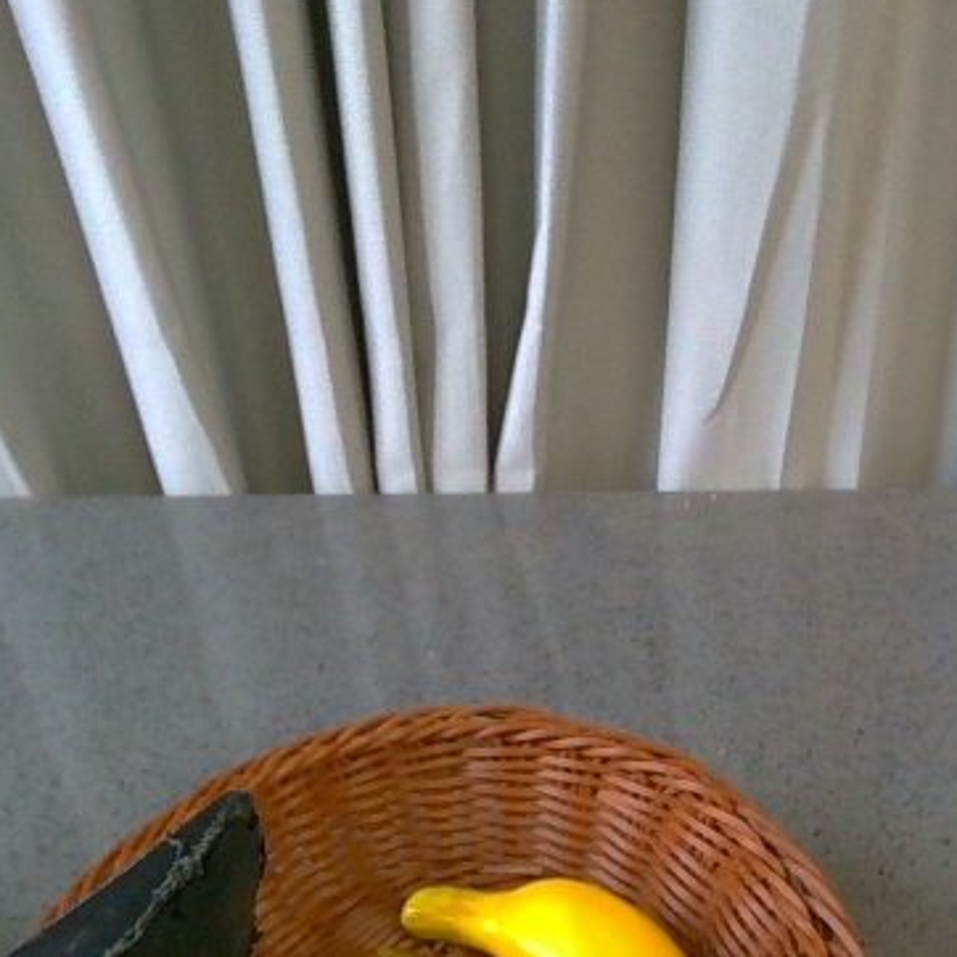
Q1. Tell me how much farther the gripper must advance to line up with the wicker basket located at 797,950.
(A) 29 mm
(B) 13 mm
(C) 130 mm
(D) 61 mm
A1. C

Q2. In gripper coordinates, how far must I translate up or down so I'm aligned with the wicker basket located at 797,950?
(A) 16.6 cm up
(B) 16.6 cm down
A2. B

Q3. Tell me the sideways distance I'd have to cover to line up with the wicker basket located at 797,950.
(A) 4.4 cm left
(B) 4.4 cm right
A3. B

